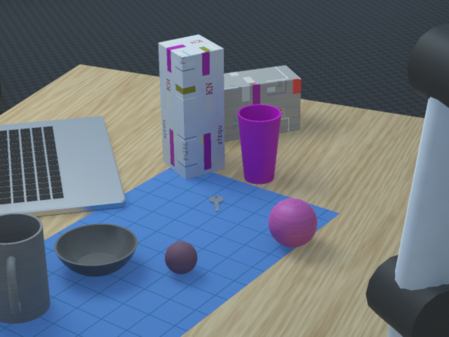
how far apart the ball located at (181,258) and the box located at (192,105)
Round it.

about 30 cm

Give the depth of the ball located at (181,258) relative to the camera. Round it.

about 134 cm

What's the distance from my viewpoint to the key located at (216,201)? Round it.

about 154 cm

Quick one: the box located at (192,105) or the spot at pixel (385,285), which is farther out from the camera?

the box located at (192,105)

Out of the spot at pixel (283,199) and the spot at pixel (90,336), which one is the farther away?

the spot at pixel (283,199)

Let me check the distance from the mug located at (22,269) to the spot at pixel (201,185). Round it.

about 42 cm

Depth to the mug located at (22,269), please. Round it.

about 124 cm

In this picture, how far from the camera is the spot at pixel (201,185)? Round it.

about 159 cm

